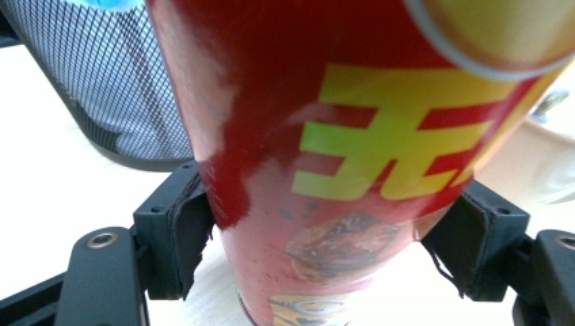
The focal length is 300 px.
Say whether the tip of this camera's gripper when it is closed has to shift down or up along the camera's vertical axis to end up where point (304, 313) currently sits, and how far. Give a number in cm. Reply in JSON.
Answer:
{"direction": "down", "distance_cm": 4.0}

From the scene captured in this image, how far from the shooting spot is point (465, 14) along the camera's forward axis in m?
0.030

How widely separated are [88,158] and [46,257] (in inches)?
3.60

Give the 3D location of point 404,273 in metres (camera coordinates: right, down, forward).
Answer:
(0.085, 0.080, 0.213)

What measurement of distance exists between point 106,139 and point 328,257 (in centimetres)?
23.7

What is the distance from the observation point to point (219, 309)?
0.187 metres

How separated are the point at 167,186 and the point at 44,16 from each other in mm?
160

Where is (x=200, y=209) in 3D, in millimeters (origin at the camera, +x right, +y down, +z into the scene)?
(-25, 13, 84)

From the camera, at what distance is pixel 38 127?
0.909 ft

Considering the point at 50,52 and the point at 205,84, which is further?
the point at 50,52

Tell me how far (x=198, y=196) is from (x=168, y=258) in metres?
0.018

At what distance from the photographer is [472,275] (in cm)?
7.7

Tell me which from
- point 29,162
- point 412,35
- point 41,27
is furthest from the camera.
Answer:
point 29,162

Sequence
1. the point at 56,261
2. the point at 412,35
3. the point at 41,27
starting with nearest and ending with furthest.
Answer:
the point at 412,35
the point at 41,27
the point at 56,261

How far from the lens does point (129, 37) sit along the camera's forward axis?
0.168 meters

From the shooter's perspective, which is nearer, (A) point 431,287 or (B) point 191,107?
(B) point 191,107

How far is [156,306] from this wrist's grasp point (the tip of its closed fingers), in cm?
14.2

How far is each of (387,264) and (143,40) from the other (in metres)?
0.174

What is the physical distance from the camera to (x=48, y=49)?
184 millimetres

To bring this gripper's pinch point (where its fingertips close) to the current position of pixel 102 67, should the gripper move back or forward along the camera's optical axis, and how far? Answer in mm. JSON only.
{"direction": "forward", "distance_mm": 71}

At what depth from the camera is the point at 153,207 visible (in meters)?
0.073

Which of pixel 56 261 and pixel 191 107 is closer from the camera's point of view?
pixel 191 107

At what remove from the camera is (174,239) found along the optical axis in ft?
0.236

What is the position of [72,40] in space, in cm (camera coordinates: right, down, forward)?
(-12.7, -7.3, 17.2)

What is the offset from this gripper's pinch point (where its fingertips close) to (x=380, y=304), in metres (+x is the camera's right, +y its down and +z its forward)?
(0.052, 0.087, 0.082)

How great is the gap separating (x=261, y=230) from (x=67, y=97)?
23.2 cm

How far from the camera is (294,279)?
0.076 meters
